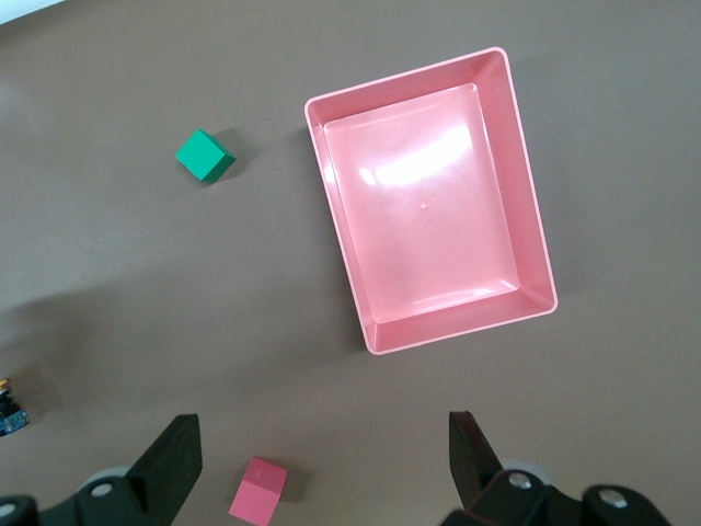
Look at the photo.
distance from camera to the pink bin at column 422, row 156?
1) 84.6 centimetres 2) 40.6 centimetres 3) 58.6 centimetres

3

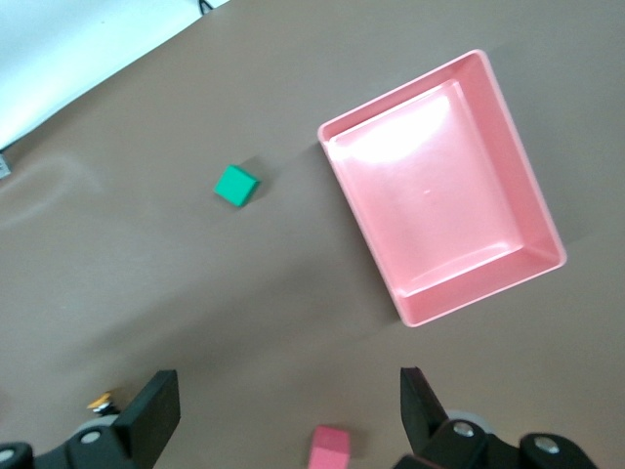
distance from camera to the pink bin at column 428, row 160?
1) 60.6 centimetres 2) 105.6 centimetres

1

